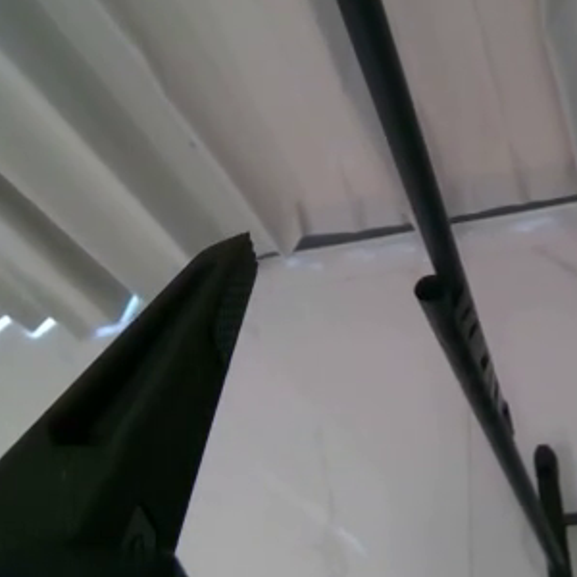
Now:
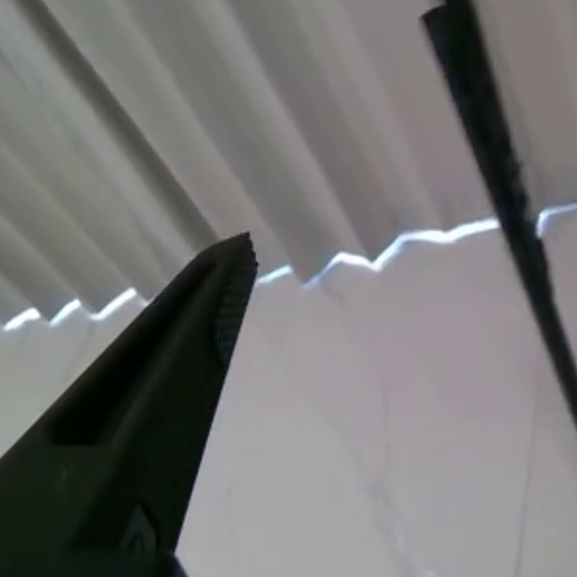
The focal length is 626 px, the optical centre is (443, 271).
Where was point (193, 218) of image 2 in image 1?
[76, 247]
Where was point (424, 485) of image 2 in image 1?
[374, 535]
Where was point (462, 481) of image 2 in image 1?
[410, 528]
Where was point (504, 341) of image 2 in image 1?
[431, 377]
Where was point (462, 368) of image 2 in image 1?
[394, 407]
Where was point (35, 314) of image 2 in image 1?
out of view
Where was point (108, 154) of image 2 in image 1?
out of view
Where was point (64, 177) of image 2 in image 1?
out of view
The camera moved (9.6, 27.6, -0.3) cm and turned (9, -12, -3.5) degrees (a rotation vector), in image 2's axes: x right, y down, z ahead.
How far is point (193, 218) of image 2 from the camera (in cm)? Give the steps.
Same point in image 1: (76, 247)
Lens distortion: small
With the camera's turn undone = (76, 247) rotated by (-9, 12, 3.5) degrees = (233, 327)
Disparity in y = 327 - 218 = 109 px
Pixels from centre = 327 - 271 = 56 px
Depth = (focal length * move down - pixels from centre * move ahead) / disparity = (626 * 27.6 - 56 * (-0.3)) / 109 = (17277.6 - (-16.8)) / 109 = 17294.4 / 109 = 158.7 cm
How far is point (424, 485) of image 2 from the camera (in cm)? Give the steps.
Same point in image 1: (374, 535)
Lens distortion: small
With the camera's turn undone = (374, 535) rotated by (-9, 12, 3.5) degrees = (485, 658)
Disparity in y = 658 - 485 = 173 px
Pixels from centre = 658 - 271 = 387 px
Depth = (focal length * move down - pixels from centre * move ahead) / disparity = (626 * 27.6 - 387 * (-0.3)) / 173 = (17277.6 - (-116.1)) / 173 = 17393.7 / 173 = 100.5 cm
